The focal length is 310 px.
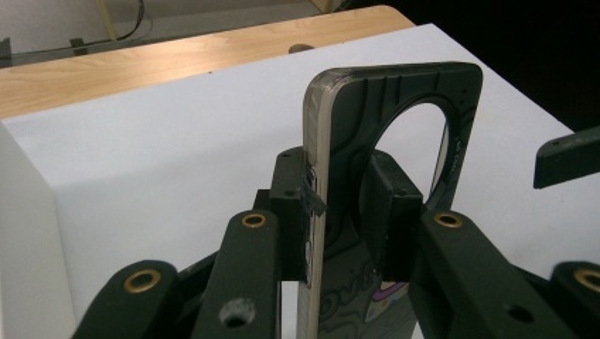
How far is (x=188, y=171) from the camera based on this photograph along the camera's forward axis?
0.281m

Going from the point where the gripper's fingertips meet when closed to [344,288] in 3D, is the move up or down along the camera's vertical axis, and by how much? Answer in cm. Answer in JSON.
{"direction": "down", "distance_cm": 3.6}

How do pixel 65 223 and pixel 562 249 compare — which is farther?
pixel 562 249

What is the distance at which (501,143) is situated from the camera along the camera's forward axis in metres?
0.375

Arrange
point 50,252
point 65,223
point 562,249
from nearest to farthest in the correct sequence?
point 50,252 < point 65,223 < point 562,249

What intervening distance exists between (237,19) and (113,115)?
1.538 meters

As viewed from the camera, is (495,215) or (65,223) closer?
(65,223)

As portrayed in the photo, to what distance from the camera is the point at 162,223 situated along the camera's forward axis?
0.814 ft

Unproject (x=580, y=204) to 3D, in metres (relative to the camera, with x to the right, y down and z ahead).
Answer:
(0.309, 0.038, 0.336)

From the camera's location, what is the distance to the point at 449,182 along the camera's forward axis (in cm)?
11.2

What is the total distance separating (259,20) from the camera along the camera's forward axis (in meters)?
1.667

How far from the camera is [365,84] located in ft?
0.253

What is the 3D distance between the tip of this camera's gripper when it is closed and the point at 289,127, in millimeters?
226

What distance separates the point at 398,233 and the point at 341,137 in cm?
2.8

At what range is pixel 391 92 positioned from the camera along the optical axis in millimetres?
82

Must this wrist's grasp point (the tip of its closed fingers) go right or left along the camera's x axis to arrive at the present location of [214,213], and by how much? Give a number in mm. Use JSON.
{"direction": "left", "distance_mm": 82}

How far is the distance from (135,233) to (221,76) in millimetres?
203

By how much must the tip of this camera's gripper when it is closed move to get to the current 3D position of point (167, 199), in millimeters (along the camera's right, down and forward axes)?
(-122, 24, 149)

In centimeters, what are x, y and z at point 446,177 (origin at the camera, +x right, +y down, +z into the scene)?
(5.3, 0.3, 11.1)

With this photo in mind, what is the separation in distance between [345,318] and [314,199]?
0.047 meters

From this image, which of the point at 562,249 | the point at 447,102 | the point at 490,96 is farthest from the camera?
the point at 490,96

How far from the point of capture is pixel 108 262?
0.737 feet

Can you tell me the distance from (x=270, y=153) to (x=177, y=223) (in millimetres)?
110

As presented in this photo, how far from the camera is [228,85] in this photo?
354mm

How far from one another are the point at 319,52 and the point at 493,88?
0.258 metres

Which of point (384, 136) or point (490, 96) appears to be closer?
point (384, 136)

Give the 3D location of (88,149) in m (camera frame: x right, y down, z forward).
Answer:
(-0.192, -0.019, 0.277)
